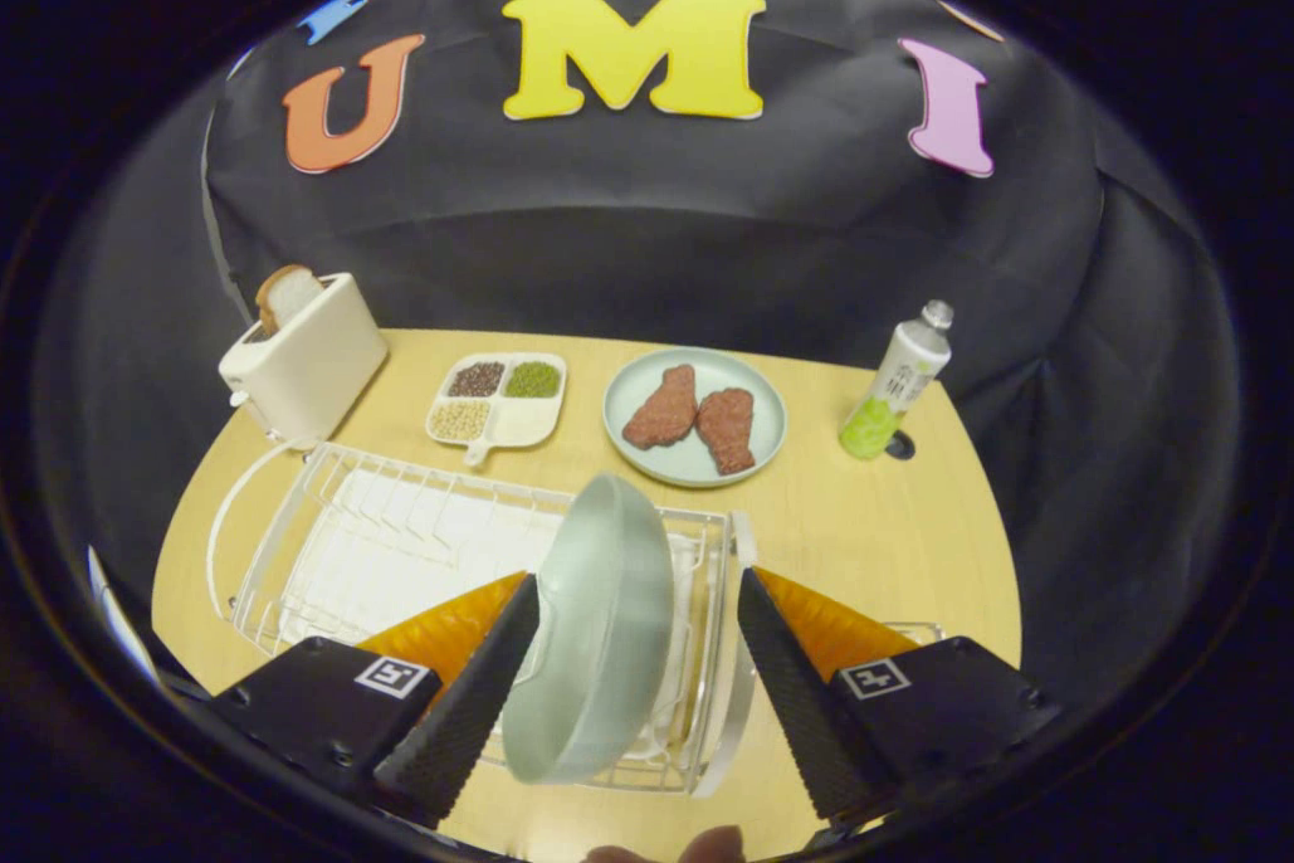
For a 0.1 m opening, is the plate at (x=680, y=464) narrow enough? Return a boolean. False
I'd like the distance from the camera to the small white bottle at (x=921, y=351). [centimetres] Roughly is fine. Roughly 31 cm from the viewpoint.
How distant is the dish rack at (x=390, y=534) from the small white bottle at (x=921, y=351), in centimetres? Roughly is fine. Looks like 55 cm.
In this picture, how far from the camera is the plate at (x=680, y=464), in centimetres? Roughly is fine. It's 42 cm away.
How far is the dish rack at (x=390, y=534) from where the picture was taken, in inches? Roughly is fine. Estimated at 13 in.
